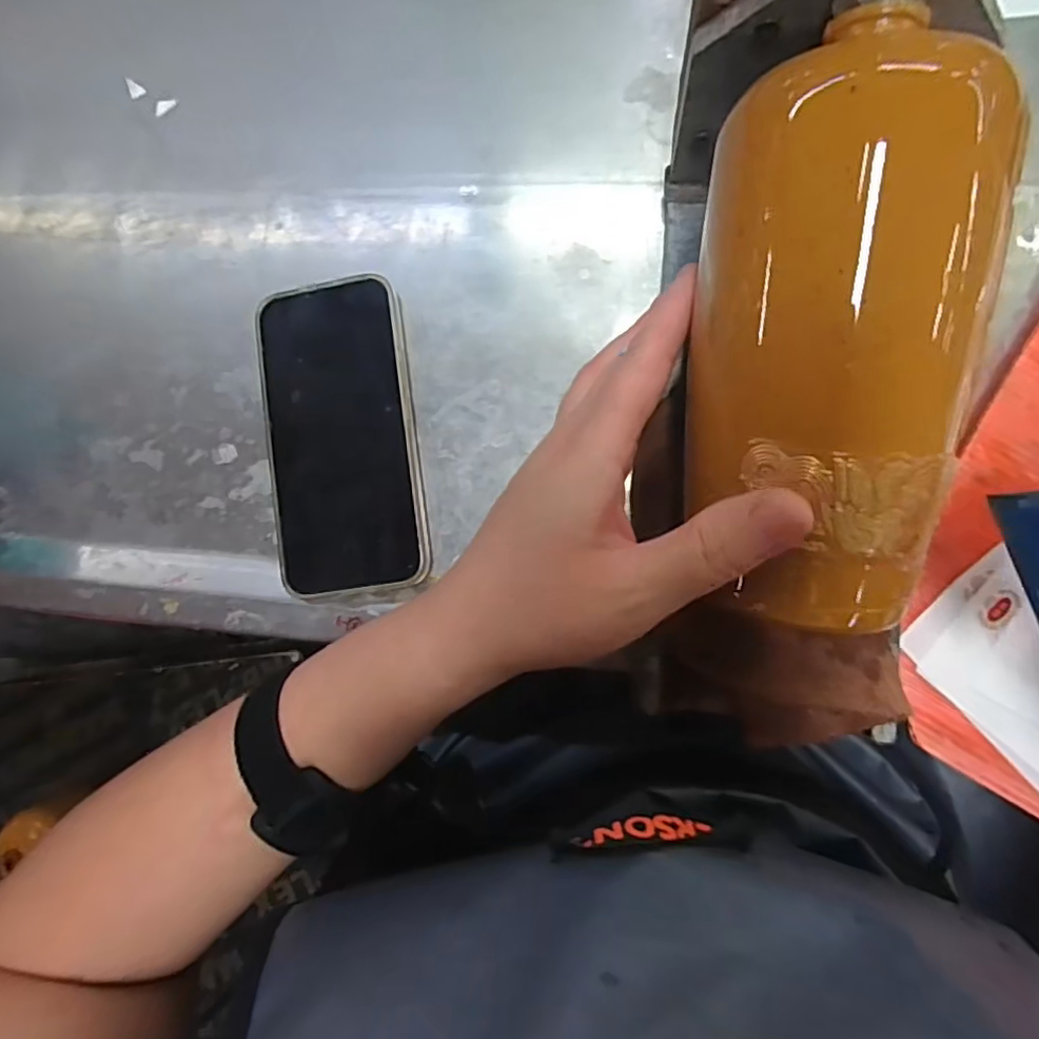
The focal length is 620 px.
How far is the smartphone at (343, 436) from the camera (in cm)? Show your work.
Edge pixels: (321, 284), (361, 594)
True size parallel to the image plane ~ 15.8 cm
Apparent size = sqrt((361 - 321)**2 + (594 - 284)**2) = 313 px
Distance = focal length * true size / apparent size = 620 * 15.8 / 313 = 31.3 cm
